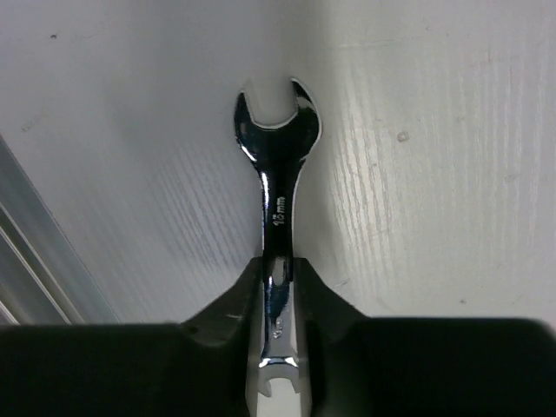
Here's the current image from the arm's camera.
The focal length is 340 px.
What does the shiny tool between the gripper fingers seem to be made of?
It seems to be made of polished metal.
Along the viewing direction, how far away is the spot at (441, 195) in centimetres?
14
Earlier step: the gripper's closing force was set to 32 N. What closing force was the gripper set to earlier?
32 N
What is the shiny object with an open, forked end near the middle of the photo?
An open-ended wrench
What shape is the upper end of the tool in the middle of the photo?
It is shaped like a U, with two prongs and an open gap between them.
